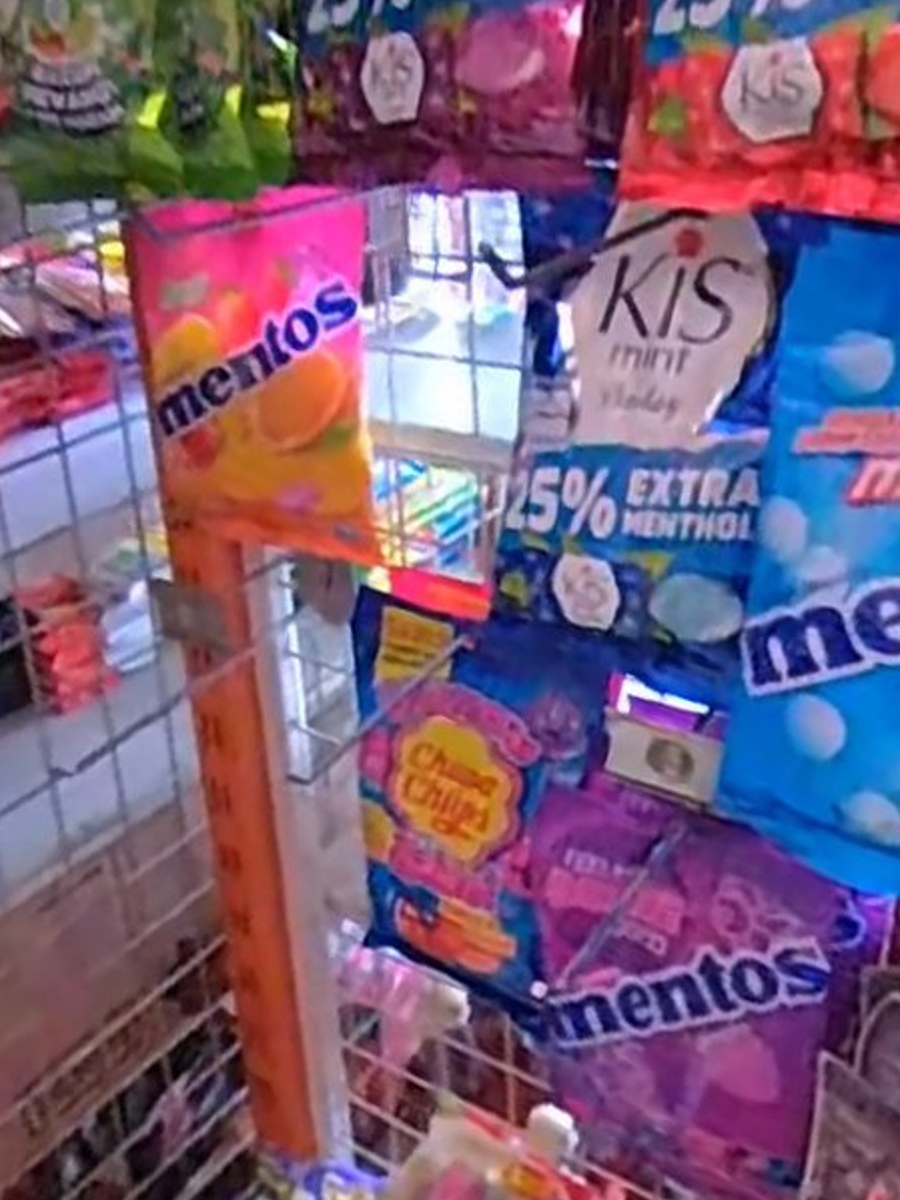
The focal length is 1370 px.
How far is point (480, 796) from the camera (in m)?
0.659
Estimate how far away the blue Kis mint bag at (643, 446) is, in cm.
51.4
